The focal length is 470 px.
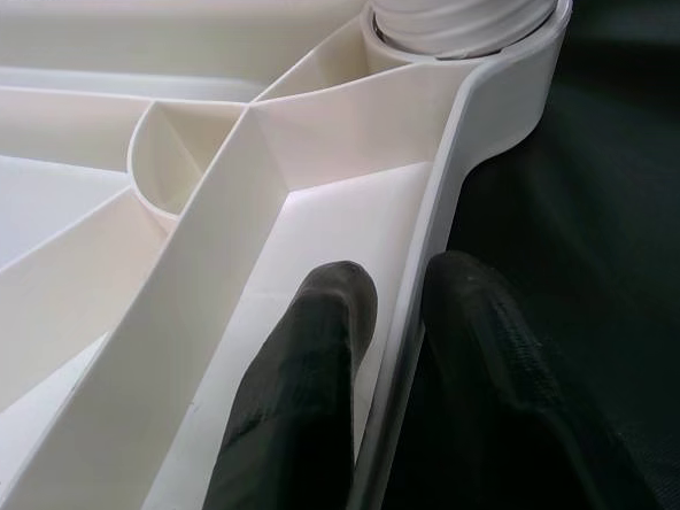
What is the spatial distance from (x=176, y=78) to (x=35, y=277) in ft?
0.430

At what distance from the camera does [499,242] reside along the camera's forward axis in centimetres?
13.1

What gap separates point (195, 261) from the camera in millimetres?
122

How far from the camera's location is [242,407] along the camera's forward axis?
6.4cm

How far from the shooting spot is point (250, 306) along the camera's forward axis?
13.9 centimetres

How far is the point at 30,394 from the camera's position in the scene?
0.137m

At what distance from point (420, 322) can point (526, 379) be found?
0.038 m

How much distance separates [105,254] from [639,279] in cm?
14.5

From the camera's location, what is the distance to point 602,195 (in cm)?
13.0

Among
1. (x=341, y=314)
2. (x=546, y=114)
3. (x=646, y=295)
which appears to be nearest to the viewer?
(x=341, y=314)

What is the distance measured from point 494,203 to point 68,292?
0.127 metres

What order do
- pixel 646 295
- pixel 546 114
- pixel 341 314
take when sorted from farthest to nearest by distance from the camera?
1. pixel 546 114
2. pixel 646 295
3. pixel 341 314

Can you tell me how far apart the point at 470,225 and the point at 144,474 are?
4.26 inches

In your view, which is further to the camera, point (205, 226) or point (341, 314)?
point (205, 226)

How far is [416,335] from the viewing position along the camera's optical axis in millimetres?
94

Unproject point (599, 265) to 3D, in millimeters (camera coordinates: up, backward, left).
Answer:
(-3, -117, -67)

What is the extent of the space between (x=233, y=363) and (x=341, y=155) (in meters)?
0.072

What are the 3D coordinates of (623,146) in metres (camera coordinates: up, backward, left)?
(0.033, -0.139, -0.087)

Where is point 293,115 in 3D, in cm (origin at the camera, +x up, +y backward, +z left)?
(4.2, -14.0, 1.4)

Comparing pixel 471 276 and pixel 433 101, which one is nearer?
pixel 471 276

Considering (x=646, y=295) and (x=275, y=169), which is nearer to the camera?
(x=646, y=295)

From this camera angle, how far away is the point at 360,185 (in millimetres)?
156

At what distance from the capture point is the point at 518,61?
0.120 metres
